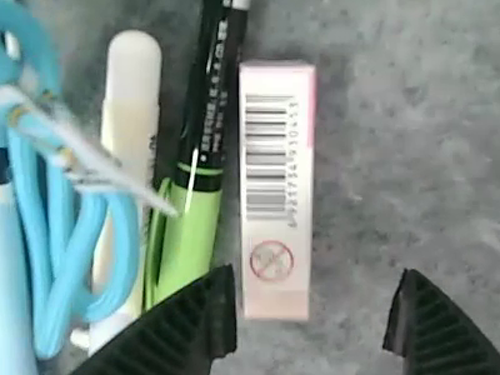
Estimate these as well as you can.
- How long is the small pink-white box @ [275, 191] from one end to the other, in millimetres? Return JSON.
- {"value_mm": 59}
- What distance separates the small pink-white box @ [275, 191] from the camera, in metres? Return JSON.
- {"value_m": 0.126}
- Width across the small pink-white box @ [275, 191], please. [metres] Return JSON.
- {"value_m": 0.016}
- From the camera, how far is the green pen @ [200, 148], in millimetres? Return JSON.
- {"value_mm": 125}
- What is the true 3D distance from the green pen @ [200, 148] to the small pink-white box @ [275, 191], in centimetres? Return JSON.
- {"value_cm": 1.9}
